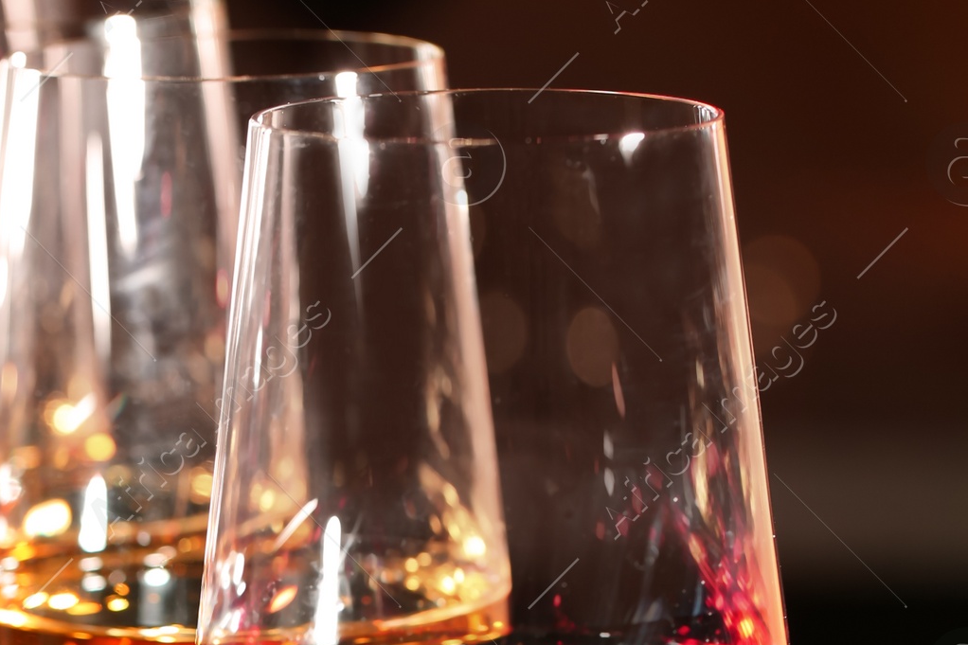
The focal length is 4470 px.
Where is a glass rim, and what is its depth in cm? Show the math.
Location: (498, 94)
Endpoints: (253, 121), (721, 112)
Apparent size = sqrt((721 - 253)^2 + (121 - 112)^2) = 468 px
True size: about 5.8 cm
Distance from the camera = focal length * true size / apparent size = 4470 * 5.8 / 468 = 55.4 cm
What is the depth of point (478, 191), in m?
0.55
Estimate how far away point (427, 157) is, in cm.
55.0
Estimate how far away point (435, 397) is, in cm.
56.5
